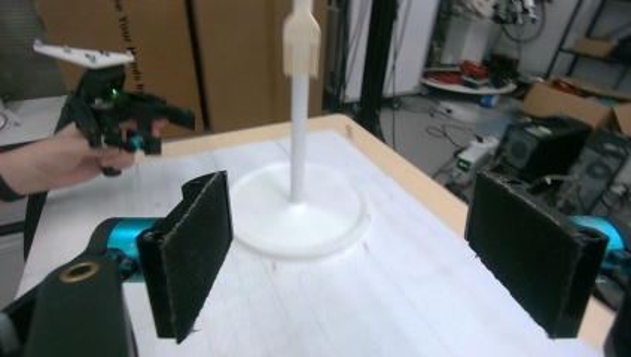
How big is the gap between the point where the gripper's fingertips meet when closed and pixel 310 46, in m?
0.272

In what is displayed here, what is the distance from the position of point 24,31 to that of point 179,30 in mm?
1400

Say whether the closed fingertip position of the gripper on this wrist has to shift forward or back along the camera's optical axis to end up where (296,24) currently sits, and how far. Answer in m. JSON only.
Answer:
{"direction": "forward", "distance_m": 0.221}

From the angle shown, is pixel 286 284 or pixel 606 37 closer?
pixel 286 284

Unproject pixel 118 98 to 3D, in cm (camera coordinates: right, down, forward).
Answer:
(-24.6, -9.9, 40.2)

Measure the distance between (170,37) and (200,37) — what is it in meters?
0.160

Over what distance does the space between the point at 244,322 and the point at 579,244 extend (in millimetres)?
317

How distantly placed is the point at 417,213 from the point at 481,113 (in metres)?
2.467

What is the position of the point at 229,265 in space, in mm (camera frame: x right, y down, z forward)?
(-100, 103, 381)

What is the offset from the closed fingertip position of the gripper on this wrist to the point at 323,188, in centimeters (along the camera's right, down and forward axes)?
(0.4, 0.9, 38.9)

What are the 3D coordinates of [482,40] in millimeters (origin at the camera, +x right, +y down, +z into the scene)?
(1453, -1189, 2783)

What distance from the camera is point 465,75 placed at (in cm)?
270.9

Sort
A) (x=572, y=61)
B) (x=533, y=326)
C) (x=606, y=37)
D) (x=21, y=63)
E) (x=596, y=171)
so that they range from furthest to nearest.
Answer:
1. (x=572, y=61)
2. (x=606, y=37)
3. (x=21, y=63)
4. (x=596, y=171)
5. (x=533, y=326)

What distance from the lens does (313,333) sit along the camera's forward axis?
0.315 meters

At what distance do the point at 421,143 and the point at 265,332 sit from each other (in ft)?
6.482

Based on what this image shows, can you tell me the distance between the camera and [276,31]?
70.60 inches

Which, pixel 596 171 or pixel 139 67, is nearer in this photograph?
pixel 596 171

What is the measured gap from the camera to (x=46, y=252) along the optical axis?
38.6 cm

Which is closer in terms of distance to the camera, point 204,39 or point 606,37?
point 204,39

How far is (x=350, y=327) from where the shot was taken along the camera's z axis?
0.322 m

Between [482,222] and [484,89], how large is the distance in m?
2.983

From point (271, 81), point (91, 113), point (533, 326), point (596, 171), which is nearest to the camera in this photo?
point (533, 326)

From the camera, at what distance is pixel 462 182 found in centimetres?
170.3

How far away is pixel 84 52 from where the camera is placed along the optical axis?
369mm

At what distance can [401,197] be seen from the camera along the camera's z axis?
0.508m

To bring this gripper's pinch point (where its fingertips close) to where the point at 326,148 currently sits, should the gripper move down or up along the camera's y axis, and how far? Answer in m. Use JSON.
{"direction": "up", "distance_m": 0.065}

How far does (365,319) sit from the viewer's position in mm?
331
